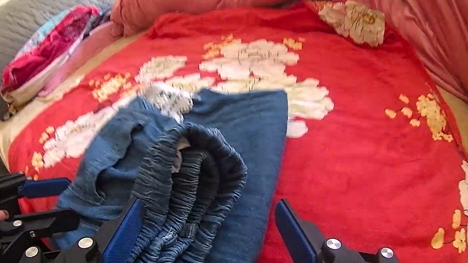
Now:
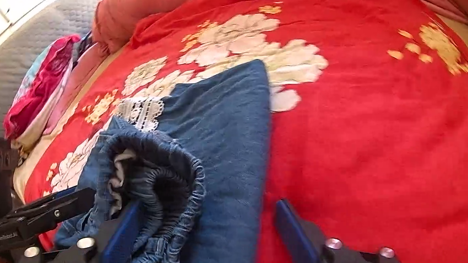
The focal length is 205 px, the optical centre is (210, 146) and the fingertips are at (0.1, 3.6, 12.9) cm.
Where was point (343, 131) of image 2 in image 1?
[338, 164]
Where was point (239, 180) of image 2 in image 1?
[258, 182]
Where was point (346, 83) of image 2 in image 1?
[346, 127]
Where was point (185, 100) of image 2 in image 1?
[214, 106]
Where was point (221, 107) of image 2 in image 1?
[246, 121]
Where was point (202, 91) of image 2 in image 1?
[230, 103]
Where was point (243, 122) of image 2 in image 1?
[265, 138]
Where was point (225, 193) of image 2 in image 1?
[245, 190]
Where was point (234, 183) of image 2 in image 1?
[253, 183]
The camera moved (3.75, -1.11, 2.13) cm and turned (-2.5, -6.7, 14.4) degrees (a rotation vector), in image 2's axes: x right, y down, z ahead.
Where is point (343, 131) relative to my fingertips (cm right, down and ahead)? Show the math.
In image 1: (338, 164)
Lens distortion: too large to triangulate
Estimated depth ≈ 11.5 cm
Right of the camera ≈ 8.8 cm
Down from the camera ≈ -1.0 cm
Offset = (right, down, depth) − fingertips = (8.8, -1.0, 11.5) − (0.1, 3.6, 12.9) = (8.7, -4.6, -1.4) cm
Would closing now pinch that exact spot? no
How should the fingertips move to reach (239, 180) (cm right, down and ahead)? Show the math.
In image 1: (258, 182)
Lens distortion: small
Without the rotation = (258, 182) rotated by (2.5, 6.7, -14.4) degrees = (290, 158)
Disparity in x = 290 − 239 = 51 px
Pixels from centre = 290 − 210 = 80 px
Depth = (focal length × move right − pixels from centre × move ahead) ÷ disparity = (205 × 3.75 − 80 × 2.13) ÷ 51 = (768.75 − 170.4) ÷ 51 = 598.35 ÷ 51 = 11.7 cm
Right of the camera = (x − centre x) × depth ÷ focal length = (239 − 210) × 11.7 ÷ 205 = 1.7 cm
Down from the camera = (y − centre y) × depth ÷ focal length = (180 − 146) × 11.7 ÷ 205 = 1.9 cm
Offset = (right, down, depth) − fingertips = (1.7, 1.9, 11.7) − (0.1, 3.6, 12.9) = (1.6, -1.7, -1.2) cm
Would closing now pinch that exact spot? no
